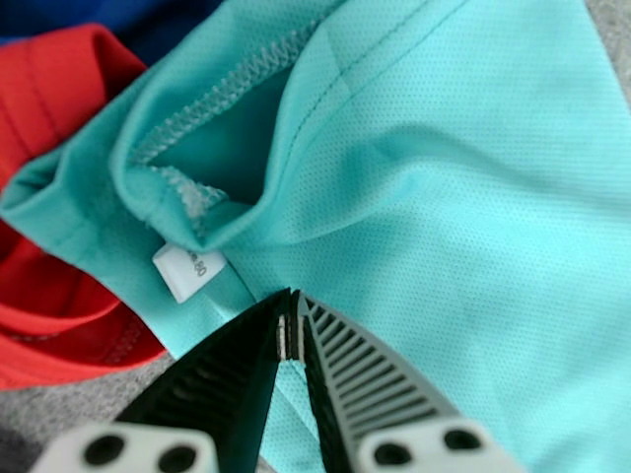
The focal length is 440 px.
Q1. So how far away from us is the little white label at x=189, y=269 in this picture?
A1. 0.106 m

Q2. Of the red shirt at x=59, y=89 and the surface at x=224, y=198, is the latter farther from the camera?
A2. yes

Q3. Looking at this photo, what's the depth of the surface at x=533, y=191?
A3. 0.130 m

